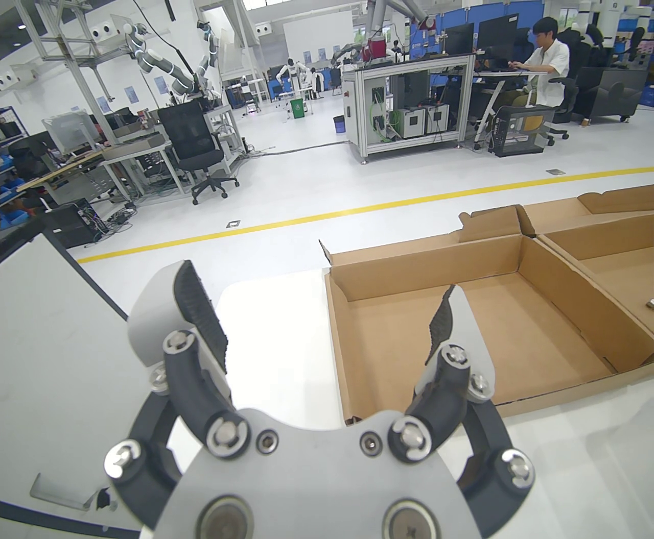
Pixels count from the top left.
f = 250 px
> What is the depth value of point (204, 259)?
The depth is 1.95 meters.
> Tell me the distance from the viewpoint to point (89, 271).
Around 2.14 meters.
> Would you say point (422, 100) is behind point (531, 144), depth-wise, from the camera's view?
Yes.
